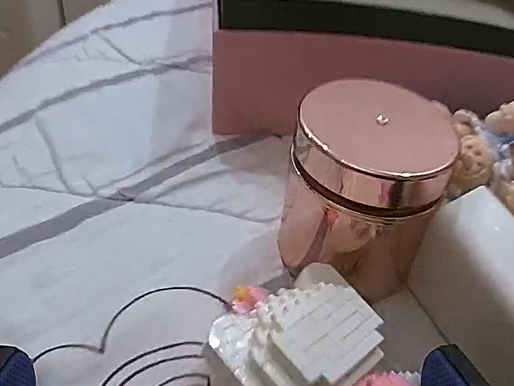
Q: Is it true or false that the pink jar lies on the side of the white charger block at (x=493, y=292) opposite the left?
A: false
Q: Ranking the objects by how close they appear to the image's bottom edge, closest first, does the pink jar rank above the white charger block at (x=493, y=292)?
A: no
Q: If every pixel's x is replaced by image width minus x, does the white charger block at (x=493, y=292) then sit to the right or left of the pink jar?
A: left
